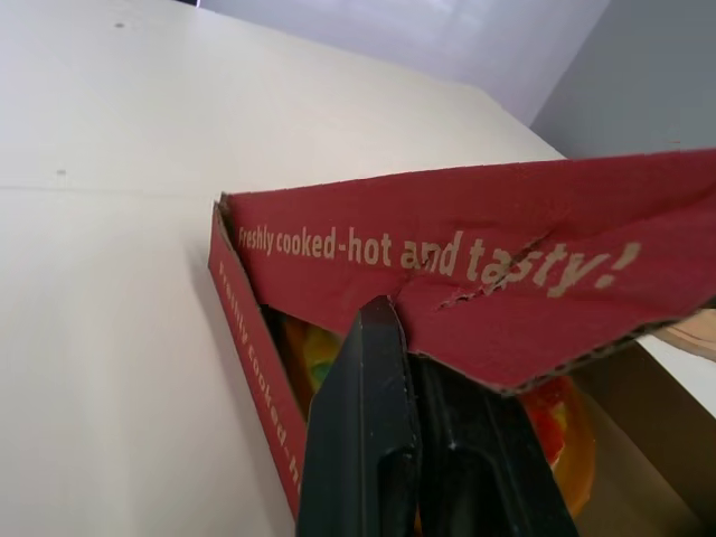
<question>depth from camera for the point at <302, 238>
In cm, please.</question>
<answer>I'd say 13.4 cm.</answer>
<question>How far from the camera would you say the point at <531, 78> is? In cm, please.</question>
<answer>Depth: 87.9 cm.</answer>
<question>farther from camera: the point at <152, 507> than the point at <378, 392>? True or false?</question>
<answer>True</answer>
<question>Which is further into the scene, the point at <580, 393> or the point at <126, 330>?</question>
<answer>The point at <580, 393> is the more distant one.</answer>
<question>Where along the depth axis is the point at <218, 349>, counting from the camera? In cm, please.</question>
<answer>Maybe 19.3 cm.</answer>
